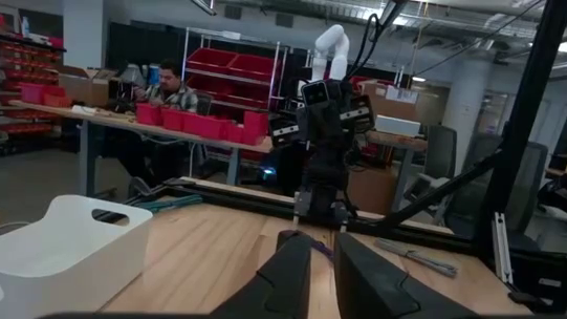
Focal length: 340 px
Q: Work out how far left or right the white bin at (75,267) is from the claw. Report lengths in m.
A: 0.216 left
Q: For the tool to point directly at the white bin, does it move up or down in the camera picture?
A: down
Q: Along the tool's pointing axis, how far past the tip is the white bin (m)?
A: 0.174
